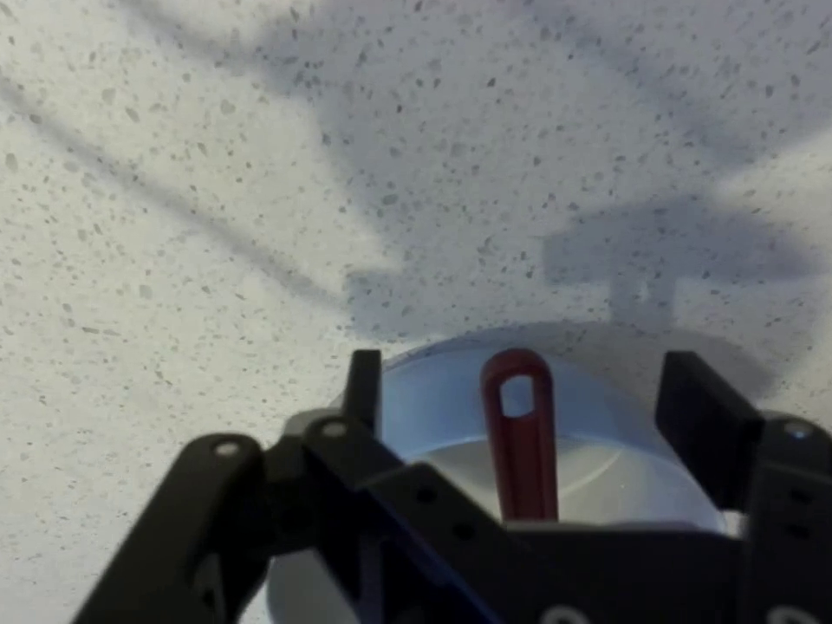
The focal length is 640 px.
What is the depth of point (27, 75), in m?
0.182
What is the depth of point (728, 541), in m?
0.094
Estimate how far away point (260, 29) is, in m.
0.180
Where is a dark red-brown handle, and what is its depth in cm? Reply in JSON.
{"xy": [521, 434], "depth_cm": 18.3}
